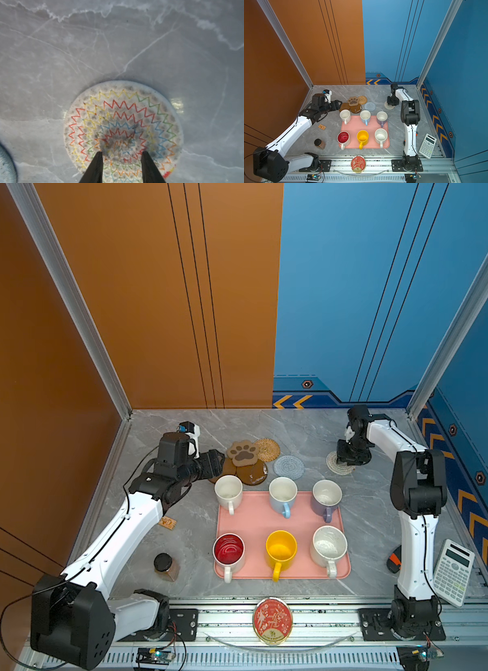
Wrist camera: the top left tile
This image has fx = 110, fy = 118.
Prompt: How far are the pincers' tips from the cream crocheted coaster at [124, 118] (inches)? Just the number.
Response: 1.3

